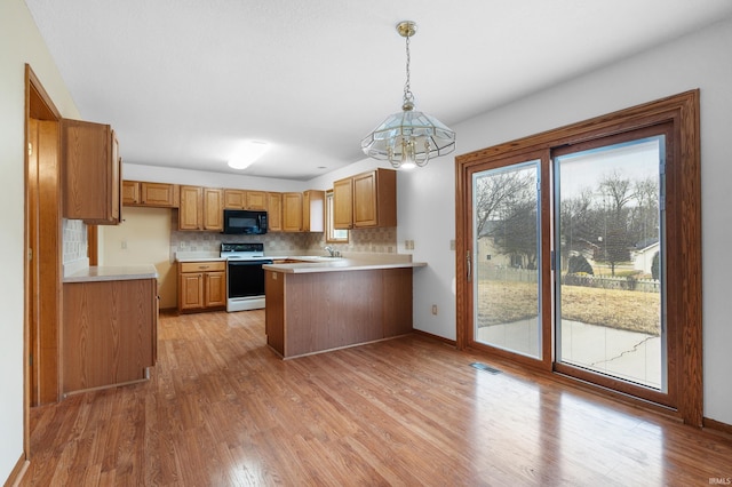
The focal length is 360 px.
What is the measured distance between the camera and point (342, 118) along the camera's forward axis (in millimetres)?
3678

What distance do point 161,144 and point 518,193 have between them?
4.21m

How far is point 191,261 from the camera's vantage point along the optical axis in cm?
558

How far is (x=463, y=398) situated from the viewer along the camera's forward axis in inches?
101

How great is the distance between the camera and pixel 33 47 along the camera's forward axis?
2014 millimetres

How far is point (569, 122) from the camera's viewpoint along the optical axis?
9.21 feet

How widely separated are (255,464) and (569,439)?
5.57ft

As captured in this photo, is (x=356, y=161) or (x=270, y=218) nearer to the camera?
(x=356, y=161)

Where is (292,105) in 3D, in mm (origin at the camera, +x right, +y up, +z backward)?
(-683, 1275, -3332)

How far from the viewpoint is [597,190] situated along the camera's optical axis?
2758 millimetres

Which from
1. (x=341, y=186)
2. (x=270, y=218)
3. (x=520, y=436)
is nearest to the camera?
(x=520, y=436)

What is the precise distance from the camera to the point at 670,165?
7.59 ft

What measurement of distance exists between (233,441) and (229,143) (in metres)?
3.55

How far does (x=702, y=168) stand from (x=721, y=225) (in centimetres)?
35

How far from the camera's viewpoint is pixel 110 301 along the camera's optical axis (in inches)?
109

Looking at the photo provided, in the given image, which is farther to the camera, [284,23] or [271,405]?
[271,405]

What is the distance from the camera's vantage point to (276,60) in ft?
8.18

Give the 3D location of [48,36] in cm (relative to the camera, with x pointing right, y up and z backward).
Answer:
(-191, 125, -217)

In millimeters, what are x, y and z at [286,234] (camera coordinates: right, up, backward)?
(-1556, 168, -7051)

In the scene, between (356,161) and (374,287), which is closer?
(374,287)

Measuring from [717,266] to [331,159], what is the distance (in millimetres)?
4400

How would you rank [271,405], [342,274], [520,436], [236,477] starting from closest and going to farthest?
1. [236,477]
2. [520,436]
3. [271,405]
4. [342,274]

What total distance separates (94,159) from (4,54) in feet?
4.12
